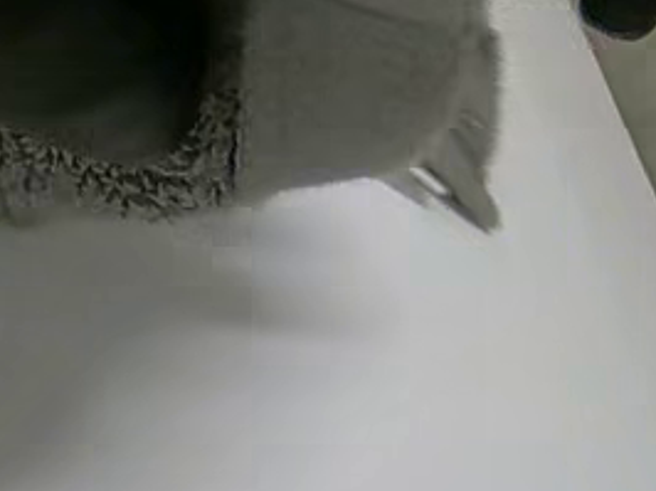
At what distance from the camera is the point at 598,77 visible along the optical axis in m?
0.654

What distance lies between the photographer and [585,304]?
440mm

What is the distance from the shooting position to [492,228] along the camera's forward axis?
0.388m

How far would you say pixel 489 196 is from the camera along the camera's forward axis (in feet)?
1.313

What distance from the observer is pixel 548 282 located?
16.33 inches

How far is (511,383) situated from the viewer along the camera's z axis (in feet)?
1.116

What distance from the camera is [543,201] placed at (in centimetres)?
45.7

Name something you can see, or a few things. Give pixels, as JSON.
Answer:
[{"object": "small tag", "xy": [464, 186]}]

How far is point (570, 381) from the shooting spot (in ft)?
1.274
